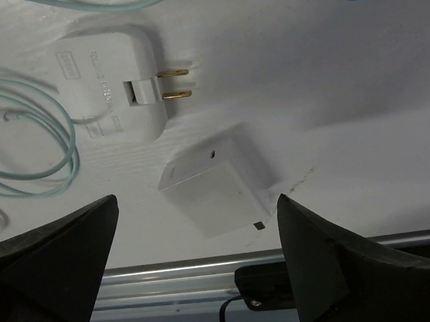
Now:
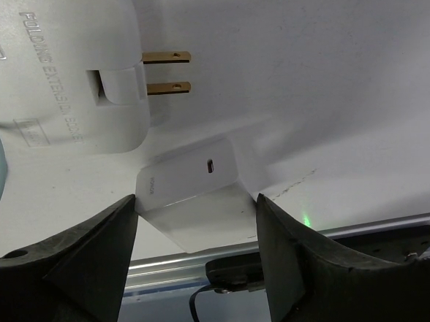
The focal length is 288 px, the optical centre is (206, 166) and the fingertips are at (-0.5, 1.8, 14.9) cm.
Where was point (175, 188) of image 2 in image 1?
[186, 171]
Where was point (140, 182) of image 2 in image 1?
[165, 172]
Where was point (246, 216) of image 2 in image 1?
[245, 198]
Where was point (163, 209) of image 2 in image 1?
[175, 187]
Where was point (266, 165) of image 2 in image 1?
[267, 161]
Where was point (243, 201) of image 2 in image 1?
[238, 182]
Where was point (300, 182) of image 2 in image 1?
[303, 181]
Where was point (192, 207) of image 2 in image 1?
[199, 185]
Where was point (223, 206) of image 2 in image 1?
[223, 185]
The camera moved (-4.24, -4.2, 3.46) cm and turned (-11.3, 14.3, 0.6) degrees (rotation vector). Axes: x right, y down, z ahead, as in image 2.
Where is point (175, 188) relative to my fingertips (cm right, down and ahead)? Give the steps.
Same point in image 1: (186, 171)
Lens distortion: small
With the camera's turn undone = (186, 171) rotated by (11.3, -14.3, -0.6) degrees = (109, 113)
Disparity in y = 113 − 188 = -75 px
Pixels from centre = 113 − 166 = -53 px
Depth = (focal length × move down − pixels from centre × move ahead) / disparity = (288 × (-4.2) − (-53) × 3.46) / (-75) = (-1209.6 − (-183.38)) / (-75) = -1026.22 / (-75) = 13.7 cm
Right of the camera = (x − centre x) × depth / focal length = (175 − 206) × 13.7 / 288 = -1.5 cm
Down from the camera = (y − centre y) × depth / focal length = (188 − 166) × 13.7 / 288 = 1.0 cm
From the fingertips = (right, down, depth) − fingertips = (-1.5, 1.0, 13.7) − (-0.5, 1.8, 14.9) = (-1.0, -0.8, -1.2) cm
Would the fingertips close on that exact spot? maybe
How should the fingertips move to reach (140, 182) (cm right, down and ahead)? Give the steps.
Same point in image 1: (165, 172)
Lens distortion: small
With the camera's turn undone = (165, 172) rotated by (11.3, -14.3, -0.6) degrees = (85, 114)
Disparity in y = 114 − 182 = -68 px
Pixels from centre = 114 − 166 = -52 px
Depth = (focal length × move down − pixels from centre × move ahead) / disparity = (288 × (-4.2) − (-52) × 3.46) / (-68) = (-1209.6 − (-179.92)) / (-68) = -1029.68 / (-68) = 15.1 cm
Right of the camera = (x − centre x) × depth / focal length = (140 − 206) × 15.1 / 288 = -3.5 cm
Down from the camera = (y − centre y) × depth / focal length = (182 − 166) × 15.1 / 288 = 0.8 cm
From the fingertips = (right, down, depth) − fingertips = (-3.5, 0.8, 15.1) − (-0.5, 1.8, 14.9) = (-3.0, -1.0, 0.2) cm
Would the fingertips close on that exact spot? maybe
